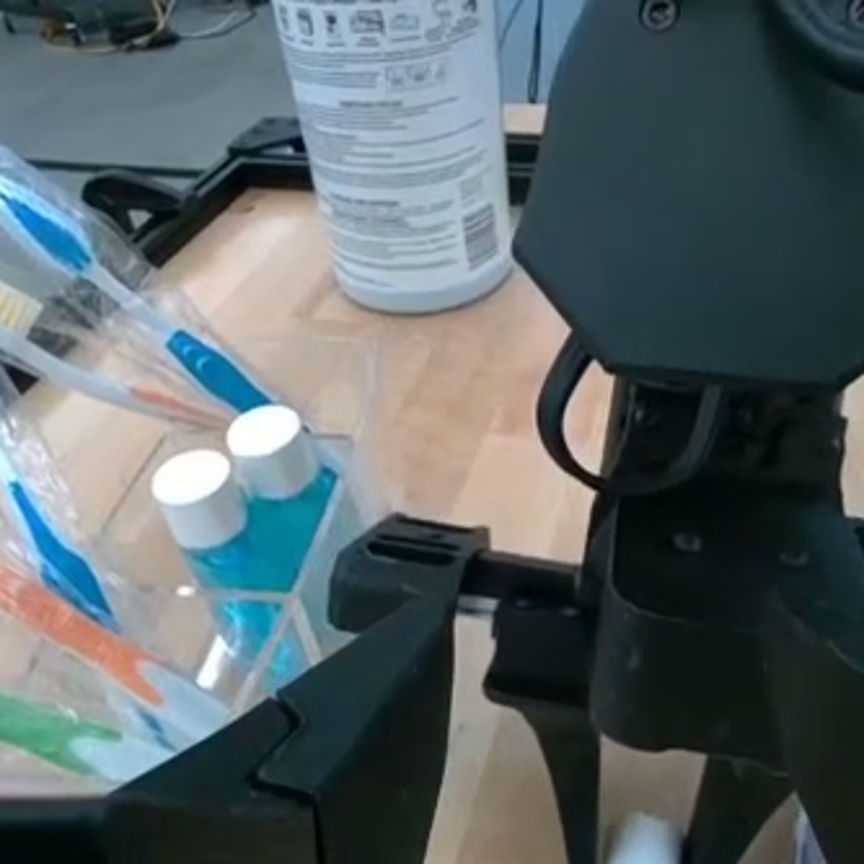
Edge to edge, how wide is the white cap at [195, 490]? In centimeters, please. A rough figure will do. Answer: 2 centimeters
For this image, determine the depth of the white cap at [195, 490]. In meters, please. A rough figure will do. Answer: 0.24 meters
